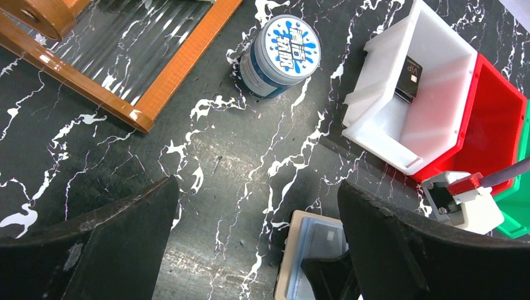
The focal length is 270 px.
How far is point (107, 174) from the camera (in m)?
0.25
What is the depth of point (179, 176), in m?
0.28
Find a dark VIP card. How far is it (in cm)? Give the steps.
Position in the image: (411, 71)
Edges: (404, 100), (414, 61)
Apparent span = √((414 - 404)² + (100 - 61)²) = 40 px
Real span ≈ 5.9 cm
Depth = focal length · real span / apparent span = 270 · 5.9 / 40 = 39.8 cm
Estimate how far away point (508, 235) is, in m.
0.42
